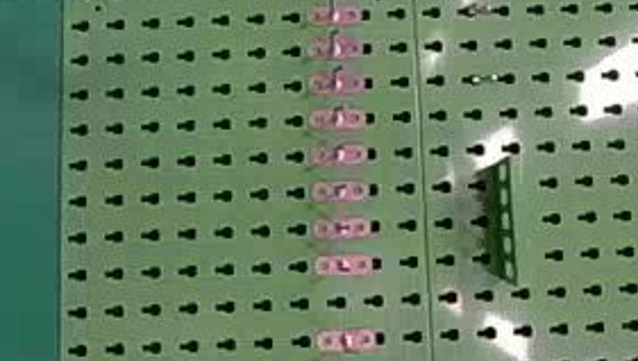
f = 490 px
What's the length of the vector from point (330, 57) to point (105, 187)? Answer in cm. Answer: 35.7
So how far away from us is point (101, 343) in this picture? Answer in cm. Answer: 67.2
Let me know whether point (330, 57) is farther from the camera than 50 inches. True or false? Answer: False.
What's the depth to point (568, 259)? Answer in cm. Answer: 63.9
